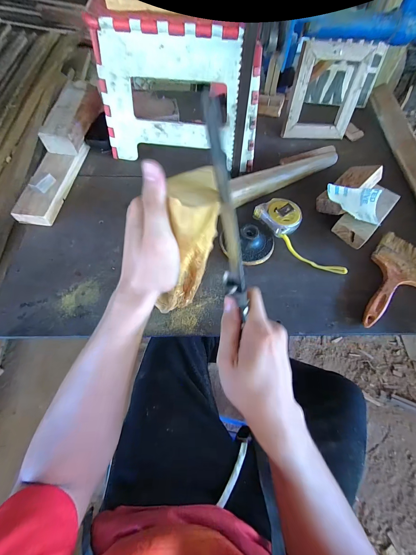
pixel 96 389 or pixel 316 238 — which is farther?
pixel 316 238

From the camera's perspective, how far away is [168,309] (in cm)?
34.3

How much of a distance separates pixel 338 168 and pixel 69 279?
1.875ft

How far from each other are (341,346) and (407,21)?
1076mm

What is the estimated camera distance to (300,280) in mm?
397

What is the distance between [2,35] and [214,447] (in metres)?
2.015

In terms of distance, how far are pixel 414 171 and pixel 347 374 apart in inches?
33.35

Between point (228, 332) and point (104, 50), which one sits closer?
point (228, 332)

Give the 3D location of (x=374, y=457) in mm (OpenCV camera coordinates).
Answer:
(616, 667, 904)

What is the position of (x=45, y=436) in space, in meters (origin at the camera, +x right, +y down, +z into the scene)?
(-0.167, 0.163, 0.251)

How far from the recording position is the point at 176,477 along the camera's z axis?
1.354ft

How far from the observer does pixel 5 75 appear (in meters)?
1.262

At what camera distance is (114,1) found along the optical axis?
33.9 cm

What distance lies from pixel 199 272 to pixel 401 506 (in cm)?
117.1

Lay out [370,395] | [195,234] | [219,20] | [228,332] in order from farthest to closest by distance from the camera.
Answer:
[370,395]
[219,20]
[228,332]
[195,234]

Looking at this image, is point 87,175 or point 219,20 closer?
point 219,20

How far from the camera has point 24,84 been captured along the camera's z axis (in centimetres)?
131.8

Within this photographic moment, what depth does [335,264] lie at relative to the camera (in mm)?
407

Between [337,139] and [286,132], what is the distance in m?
0.121

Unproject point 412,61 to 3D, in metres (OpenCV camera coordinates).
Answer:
(0.948, -0.998, 1.131)

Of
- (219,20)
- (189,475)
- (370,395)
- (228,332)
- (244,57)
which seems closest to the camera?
(228,332)

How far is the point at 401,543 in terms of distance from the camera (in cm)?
79.1

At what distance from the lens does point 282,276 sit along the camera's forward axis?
40.0 cm
